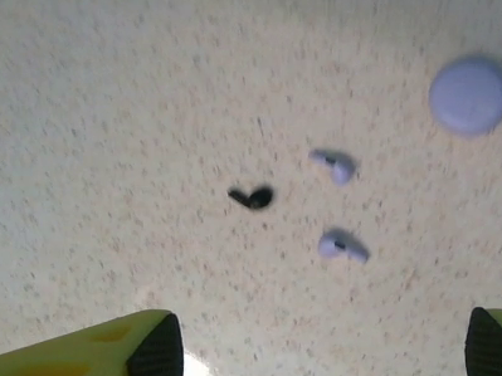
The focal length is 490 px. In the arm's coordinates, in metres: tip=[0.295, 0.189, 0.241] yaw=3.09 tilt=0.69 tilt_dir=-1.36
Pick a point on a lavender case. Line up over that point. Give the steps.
Lavender case: at (469, 94)
Where the gripper would land: (398, 276)
Error right in the image ≈ 0.049 m
Error up in the image ≈ 0.111 m
Image right, in the arm's axes = (cos(yaw), sin(yaw)) = (cos(3.09), sin(3.09)) = (-0.999, 0.052)
Image up, in the arm's axes = (-sin(yaw), cos(yaw)) = (-0.052, -0.999)
Move = error right × image right + error up × image up = 0.049 × (-0.999, 0.052) + 0.111 × (-0.052, -0.999) = (-0.055, -0.108) m
Goal = tip + move = (0.295, 0.189) + (-0.055, -0.108) = (0.240, 0.081) m
Length of the move = √((-0.055)² + (-0.108)²) = 0.121 m
Lined up before the move (within 0.02 m)? 0.121 ≥ 0.02, so no
